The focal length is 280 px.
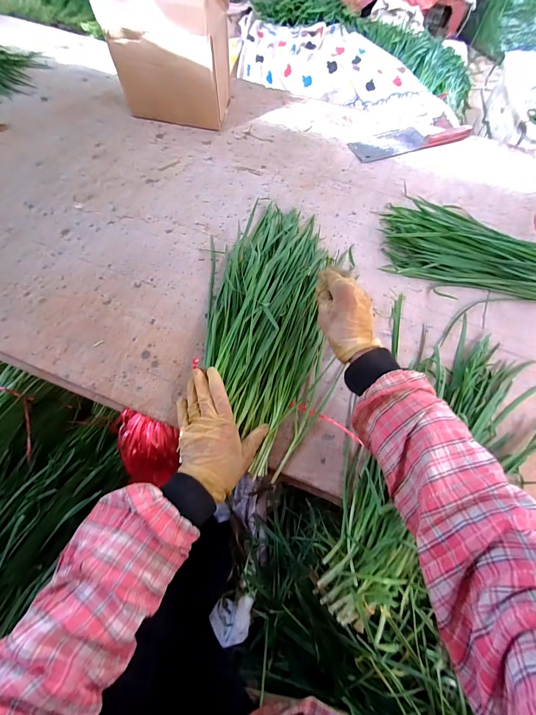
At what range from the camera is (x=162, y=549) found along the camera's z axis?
0.28 m

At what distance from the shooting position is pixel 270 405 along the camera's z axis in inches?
16.28

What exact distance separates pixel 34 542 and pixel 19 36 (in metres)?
1.28

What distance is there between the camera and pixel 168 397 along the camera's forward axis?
42.9 cm

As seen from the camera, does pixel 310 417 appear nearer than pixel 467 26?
Yes

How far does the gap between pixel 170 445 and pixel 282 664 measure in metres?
0.47

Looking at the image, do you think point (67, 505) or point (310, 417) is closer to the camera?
point (310, 417)

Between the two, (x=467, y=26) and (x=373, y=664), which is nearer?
(x=373, y=664)

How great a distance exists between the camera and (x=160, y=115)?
68.7cm

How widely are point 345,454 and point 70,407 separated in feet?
2.01

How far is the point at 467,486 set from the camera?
0.24m

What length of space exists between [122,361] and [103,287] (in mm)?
155

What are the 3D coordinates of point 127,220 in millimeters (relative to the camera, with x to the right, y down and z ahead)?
(-279, -271, 566)

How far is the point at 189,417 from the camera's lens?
0.39 metres

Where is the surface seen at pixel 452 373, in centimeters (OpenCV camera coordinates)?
(29.7, 2.6, 45.7)

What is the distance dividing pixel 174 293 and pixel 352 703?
69.1 cm

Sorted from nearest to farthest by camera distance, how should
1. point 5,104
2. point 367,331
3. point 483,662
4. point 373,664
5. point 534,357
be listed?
point 483,662 < point 367,331 < point 373,664 < point 534,357 < point 5,104

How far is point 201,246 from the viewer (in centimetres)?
54.7

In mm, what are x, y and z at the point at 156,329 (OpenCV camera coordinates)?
(-185, -46, 473)

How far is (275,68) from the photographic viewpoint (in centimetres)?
106.3

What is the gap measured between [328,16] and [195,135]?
0.95m

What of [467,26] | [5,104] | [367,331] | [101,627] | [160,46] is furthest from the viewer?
[467,26]

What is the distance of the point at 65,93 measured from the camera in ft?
2.38
